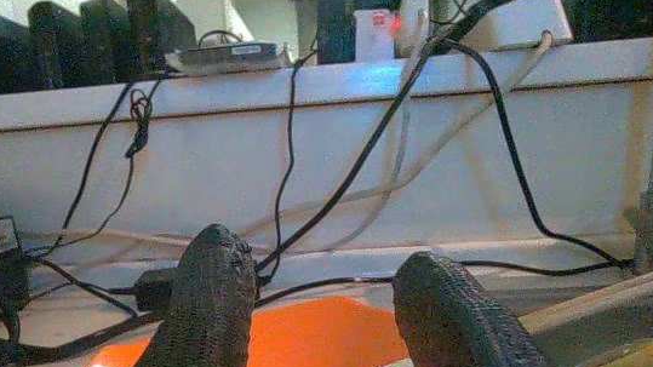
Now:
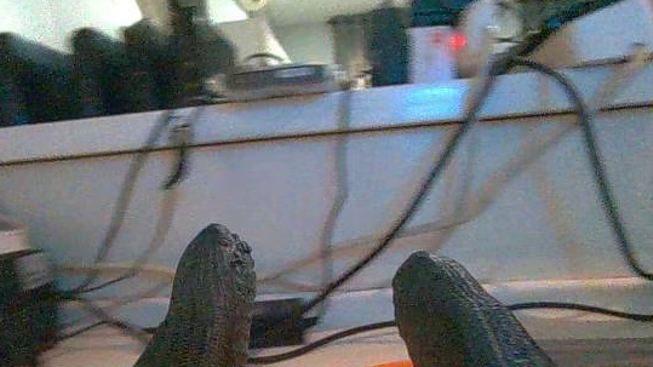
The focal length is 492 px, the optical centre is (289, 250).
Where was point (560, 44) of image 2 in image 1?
[483, 29]
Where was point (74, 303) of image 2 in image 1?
[42, 266]
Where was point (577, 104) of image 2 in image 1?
[495, 84]
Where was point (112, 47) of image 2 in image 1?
[71, 21]
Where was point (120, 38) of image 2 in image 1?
[79, 12]
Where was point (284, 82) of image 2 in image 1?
[237, 59]
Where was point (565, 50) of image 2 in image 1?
[487, 35]
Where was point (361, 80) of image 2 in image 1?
[309, 58]
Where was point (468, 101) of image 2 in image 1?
[403, 79]
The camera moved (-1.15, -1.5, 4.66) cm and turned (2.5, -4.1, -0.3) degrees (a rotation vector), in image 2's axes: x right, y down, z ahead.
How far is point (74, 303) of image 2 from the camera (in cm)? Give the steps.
Same point in image 1: (42, 266)
Lens distortion: small
Without the rotation = (42, 266) rotated by (-2.5, 4.1, 0.3) degrees = (84, 286)
Disparity in y = 286 - 303 = -17 px
Pixels from centre = 286 - 250 = 36 px
Depth = (focal length × move down - pixels from centre × move ahead) / disparity = (492 × (-1.5) - 36 × 4.66) / (-17) = (-738 - 167.76) / (-17) = -905.76 / (-17) = 53.3 cm
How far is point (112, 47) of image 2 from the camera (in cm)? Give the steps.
Same point in image 1: (71, 21)
Lens distortion: small
Without the rotation = (71, 21) rotated by (-2.5, 4.1, 0.3) degrees = (117, 52)
Disparity in x = 117 - 112 = 5 px, too small to triangulate
Depth by eye ≈ 56.3 cm
